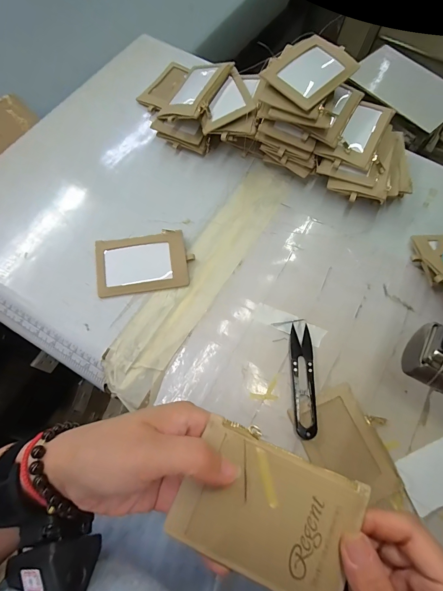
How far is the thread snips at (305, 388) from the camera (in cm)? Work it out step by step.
Edge pixels: (304, 323), (311, 439)
True span ~ 12.9 cm
Span in the image = sqrt((311 - 304)**2 + (439 - 323)**2) = 116 px
Focal length ~ 310 px
Depth = focal length * true span / span in the image = 310 * 12.9 / 116 = 34.5 cm
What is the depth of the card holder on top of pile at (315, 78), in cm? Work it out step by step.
Edge pixels: (285, 97), (342, 47)
True span ~ 9.1 cm
Span in the image = sqrt((342 - 285)**2 + (97 - 47)**2) = 76 px
Depth = focal length * true span / span in the image = 310 * 9.1 / 76 = 37.1 cm
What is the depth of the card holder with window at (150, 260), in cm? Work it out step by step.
Edge pixels: (95, 274), (193, 259)
True span ~ 12.2 cm
Span in the image = sqrt((193 - 95)**2 + (274 - 259)**2) = 99 px
Depth = focal length * true span / span in the image = 310 * 12.2 / 99 = 38.2 cm
